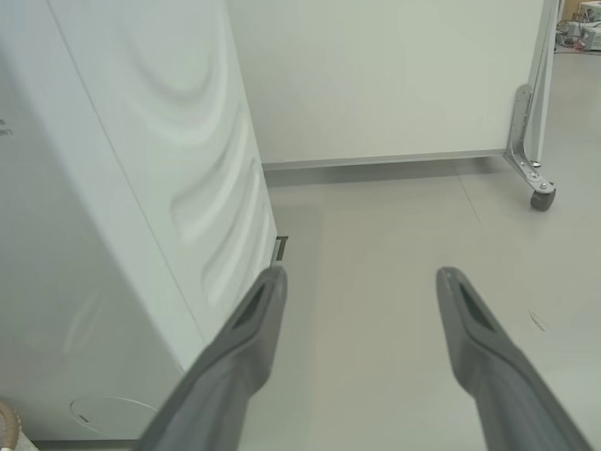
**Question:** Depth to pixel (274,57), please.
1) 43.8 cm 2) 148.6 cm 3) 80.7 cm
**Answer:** 3

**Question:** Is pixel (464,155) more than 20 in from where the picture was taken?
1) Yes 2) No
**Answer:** 1

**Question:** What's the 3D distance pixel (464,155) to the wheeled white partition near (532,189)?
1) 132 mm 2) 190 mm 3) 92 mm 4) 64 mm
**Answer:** 2

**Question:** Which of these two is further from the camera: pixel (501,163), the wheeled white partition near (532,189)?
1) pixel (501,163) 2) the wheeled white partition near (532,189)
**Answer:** 1

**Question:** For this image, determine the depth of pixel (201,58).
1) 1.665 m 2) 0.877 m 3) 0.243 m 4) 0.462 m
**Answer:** 4

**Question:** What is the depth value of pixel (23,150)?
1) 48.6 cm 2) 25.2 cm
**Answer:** 2

